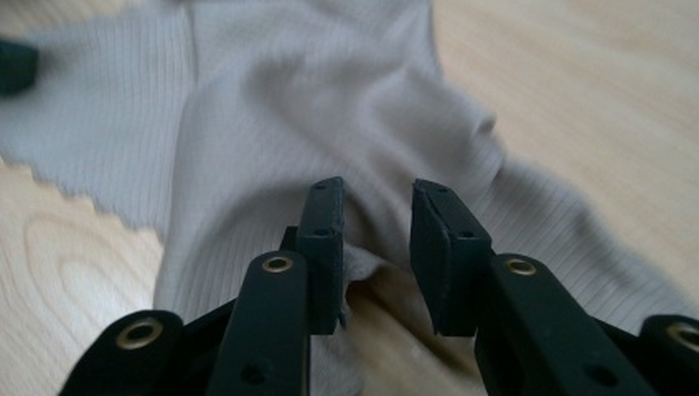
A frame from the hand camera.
Less than 6.5 centimetres from the camera: is that where the surface at (375,70) is? No.
Need to know if the surface at (492,122) is further from the camera than the surface at (351,268). Yes.
Please tell me the depth of the surface at (361,37) as seen from the camera. Report lengths in centimetres. Roughly is fine. Don't use digits. Sixteen centimetres.
